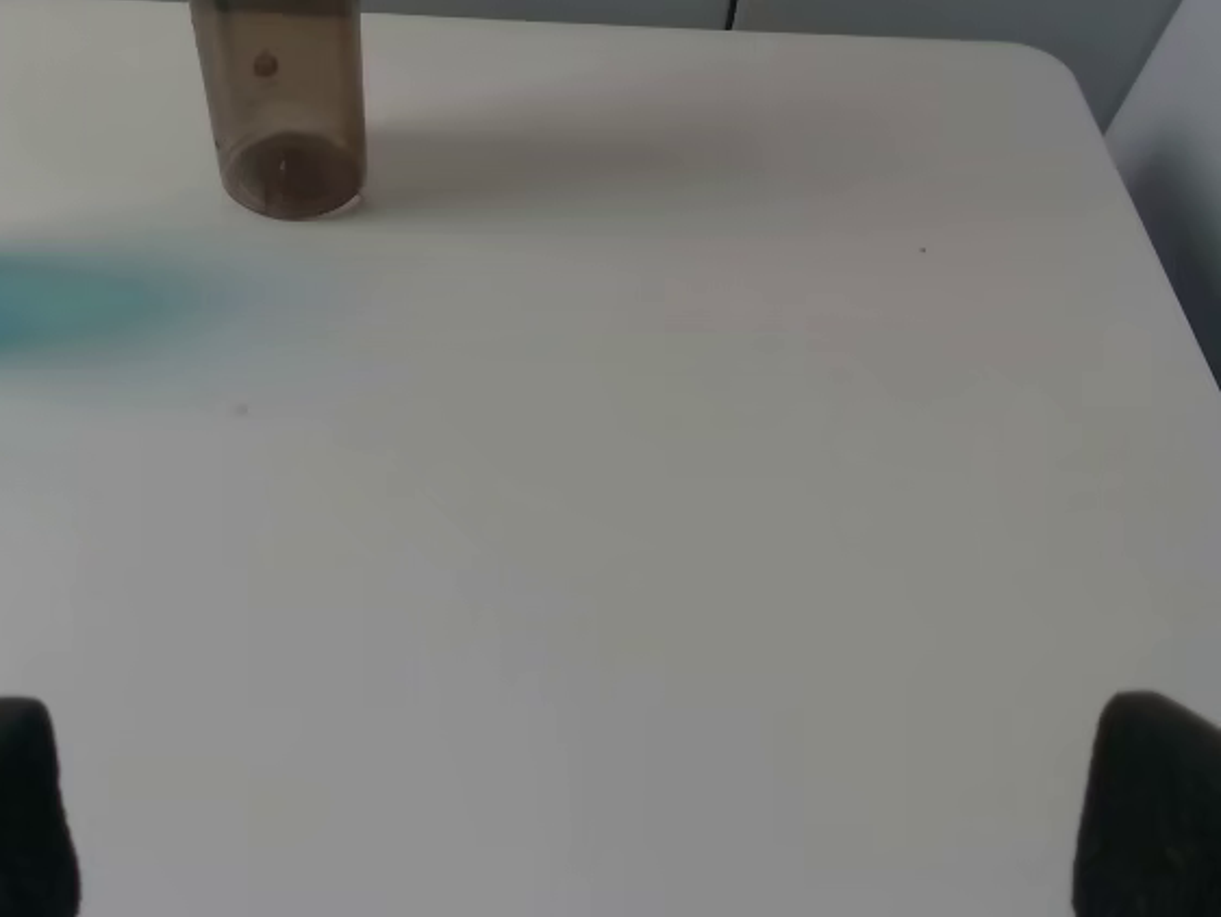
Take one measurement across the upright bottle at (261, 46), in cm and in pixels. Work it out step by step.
Real span ~ 5.4 cm
Endpoints: (199, 49), (359, 42)
Span in the image = sqrt((359 - 199)**2 + (49 - 42)**2) = 160 px
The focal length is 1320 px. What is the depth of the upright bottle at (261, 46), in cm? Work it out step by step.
Depth = focal length * real span / span in the image = 1320 * 5.4 / 160 = 44.6 cm
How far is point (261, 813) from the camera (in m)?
0.34
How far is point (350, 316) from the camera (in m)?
0.47
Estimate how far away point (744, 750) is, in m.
0.36
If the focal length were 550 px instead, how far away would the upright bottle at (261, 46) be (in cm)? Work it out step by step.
Depth = focal length * real span / span in the image = 550 * 5.4 / 160 = 18.6 cm
